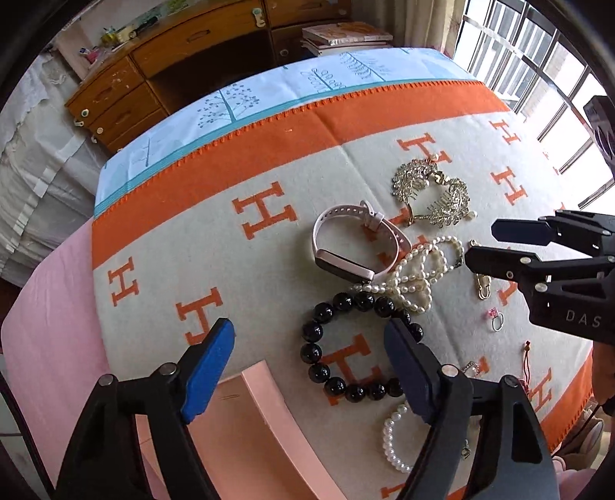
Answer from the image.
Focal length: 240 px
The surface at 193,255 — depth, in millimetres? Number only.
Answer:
195
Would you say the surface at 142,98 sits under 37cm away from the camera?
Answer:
no
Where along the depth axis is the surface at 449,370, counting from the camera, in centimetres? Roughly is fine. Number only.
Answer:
7
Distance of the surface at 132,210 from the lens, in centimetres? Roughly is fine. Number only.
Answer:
22
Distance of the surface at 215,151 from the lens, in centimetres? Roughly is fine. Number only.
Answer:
22
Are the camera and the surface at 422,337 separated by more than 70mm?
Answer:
yes
